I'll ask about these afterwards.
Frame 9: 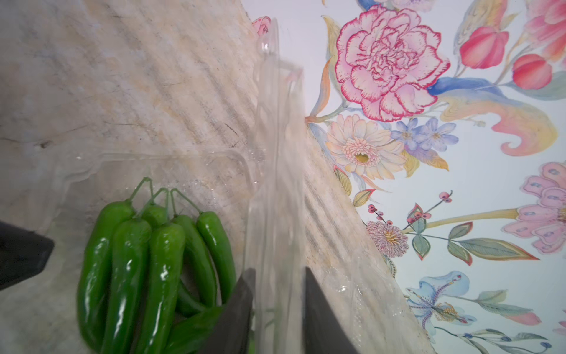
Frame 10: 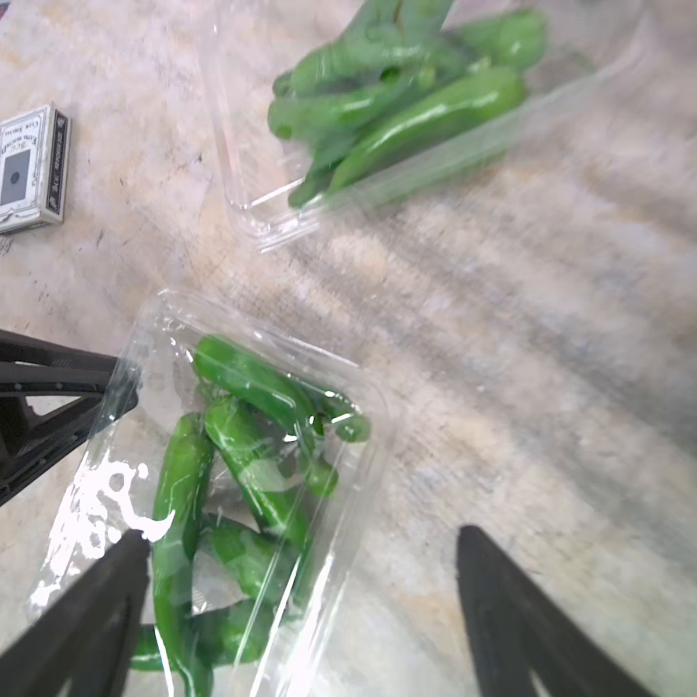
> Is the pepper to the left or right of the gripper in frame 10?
Right.
